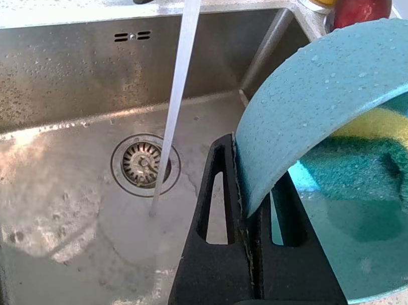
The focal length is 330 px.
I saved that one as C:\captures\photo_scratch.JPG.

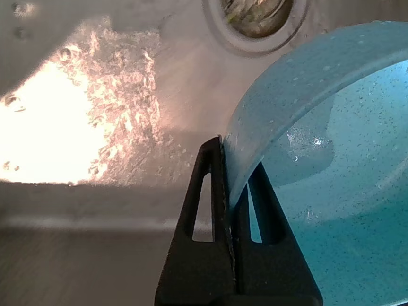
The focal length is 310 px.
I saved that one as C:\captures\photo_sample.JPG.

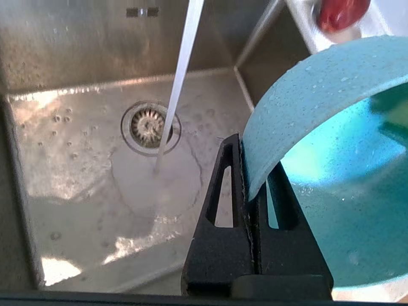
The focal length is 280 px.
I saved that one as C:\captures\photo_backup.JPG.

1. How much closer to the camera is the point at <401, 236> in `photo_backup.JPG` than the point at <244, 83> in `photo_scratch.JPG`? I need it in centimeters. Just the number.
50.0
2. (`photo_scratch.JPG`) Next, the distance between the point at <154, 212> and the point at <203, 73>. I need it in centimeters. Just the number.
26.0
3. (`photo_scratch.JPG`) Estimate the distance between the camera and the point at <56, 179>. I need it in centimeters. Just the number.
51.1
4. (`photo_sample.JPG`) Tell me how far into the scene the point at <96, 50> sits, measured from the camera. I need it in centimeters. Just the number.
27.3
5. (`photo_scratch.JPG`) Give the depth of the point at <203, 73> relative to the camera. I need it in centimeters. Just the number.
59.0
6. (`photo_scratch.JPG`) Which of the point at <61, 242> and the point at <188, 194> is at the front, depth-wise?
point at <61, 242>
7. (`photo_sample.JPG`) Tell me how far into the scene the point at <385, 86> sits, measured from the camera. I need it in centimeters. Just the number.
14.7
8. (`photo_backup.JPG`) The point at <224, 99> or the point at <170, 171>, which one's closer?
point at <170, 171>
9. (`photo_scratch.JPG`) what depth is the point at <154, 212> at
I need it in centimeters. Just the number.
52.0
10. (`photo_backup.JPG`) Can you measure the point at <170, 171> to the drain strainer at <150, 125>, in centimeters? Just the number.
10.1
